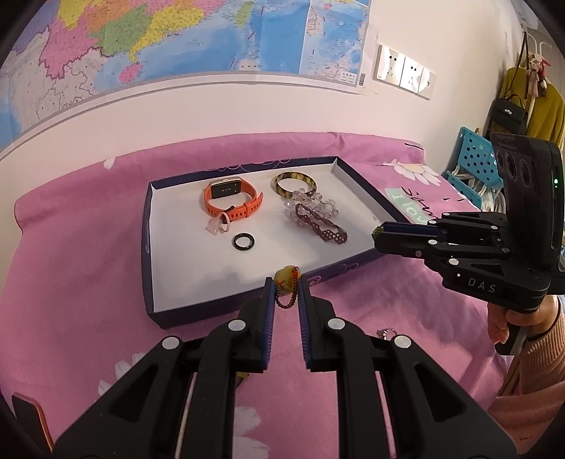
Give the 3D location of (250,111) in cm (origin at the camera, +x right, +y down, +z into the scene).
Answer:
(-5.7, -19.6, 32.7)

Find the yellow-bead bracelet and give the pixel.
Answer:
[285,279]

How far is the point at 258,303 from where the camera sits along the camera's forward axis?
3.82 inches

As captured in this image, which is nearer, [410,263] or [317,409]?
[317,409]

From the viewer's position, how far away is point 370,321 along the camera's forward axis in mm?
179

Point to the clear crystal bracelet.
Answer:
(330, 207)

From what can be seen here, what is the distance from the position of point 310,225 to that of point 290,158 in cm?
18.3

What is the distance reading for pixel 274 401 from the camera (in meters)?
0.121

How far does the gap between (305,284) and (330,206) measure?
18.8 centimetres

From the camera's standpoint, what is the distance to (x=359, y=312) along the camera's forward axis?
185mm

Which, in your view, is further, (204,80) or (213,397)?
(204,80)

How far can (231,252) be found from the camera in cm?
21.6

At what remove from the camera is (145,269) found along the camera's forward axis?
15.5 centimetres

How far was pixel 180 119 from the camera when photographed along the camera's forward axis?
0.934ft

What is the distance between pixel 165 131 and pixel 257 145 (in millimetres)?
161

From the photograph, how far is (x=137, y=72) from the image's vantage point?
198 millimetres

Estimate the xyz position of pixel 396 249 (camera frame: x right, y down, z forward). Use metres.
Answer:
(0.088, 0.017, 0.154)

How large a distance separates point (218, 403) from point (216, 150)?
1.136 feet

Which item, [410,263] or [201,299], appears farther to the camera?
[410,263]
